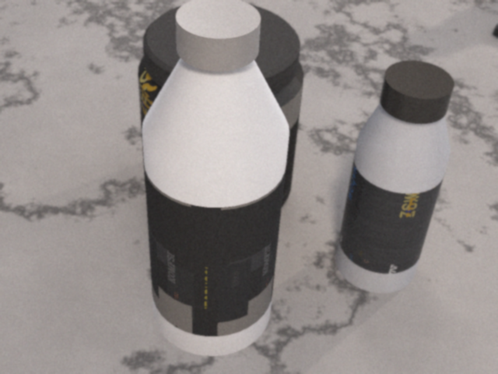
Q1. how far away is the bottle at (214, 183) from point (138, 225)
Report lengths in cm.
A1. 14.5 centimeters

Q2. Tell me if point (285, 58) is beyond 50 centimeters from the camera. Answer yes or no.
A2. no

Q3. Next: the bottle at (214, 183) or point (406, 249), which is closer to the camera?
A3. the bottle at (214, 183)

Q4. Of point (201, 315) and point (386, 0), which sits deeper in the scene?
A4. point (386, 0)

